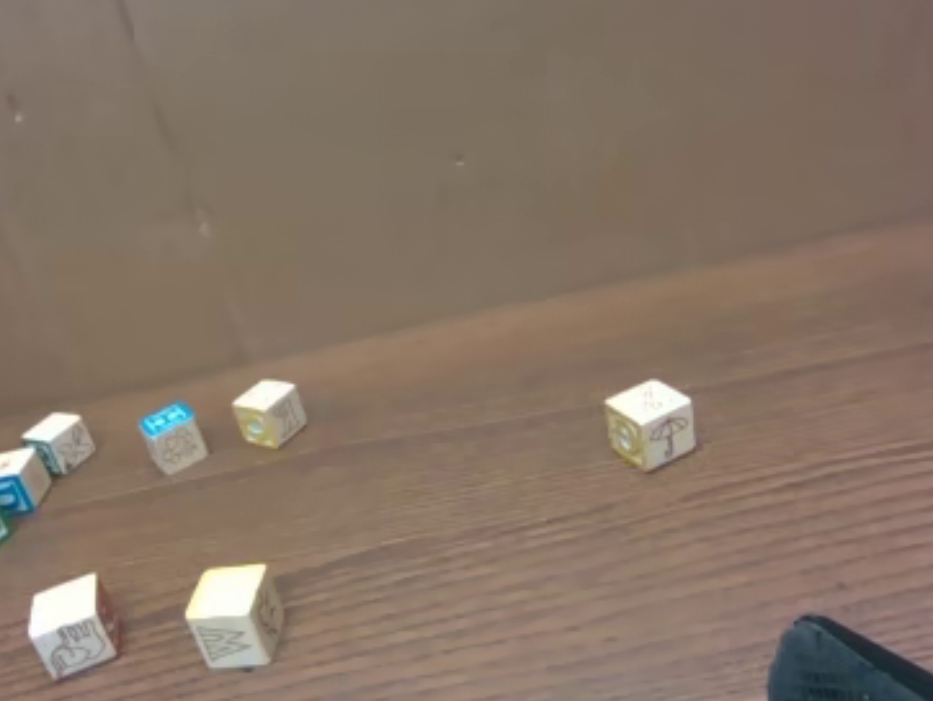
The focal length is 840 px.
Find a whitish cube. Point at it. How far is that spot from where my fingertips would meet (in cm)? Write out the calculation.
Where the fingertips would meet: pixel (372, 656), depth ≈ 9.5 cm
Whitish cube: pixel (653, 421), depth ≈ 40.1 cm
Forward = object depth - fingertip depth = 40.1 - 9.5 = 30.6 cm
Right of the fingertips ≈ 13.4 cm
Down from the fingertips ≈ 0.0 cm
Distance = √(forward² + right² + down²) = √(30.6² + 13.4² + 0.0²) = 33.4 cm
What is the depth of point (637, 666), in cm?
31.0
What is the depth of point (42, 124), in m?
0.585
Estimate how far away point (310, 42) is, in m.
0.549
